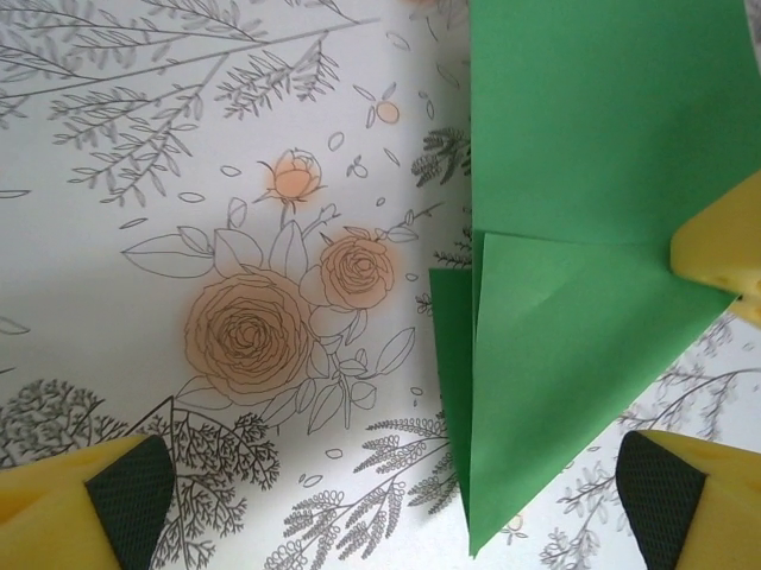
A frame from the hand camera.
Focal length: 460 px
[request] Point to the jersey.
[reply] no jersey in this image
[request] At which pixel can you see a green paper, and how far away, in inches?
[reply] 571,356, 6 in
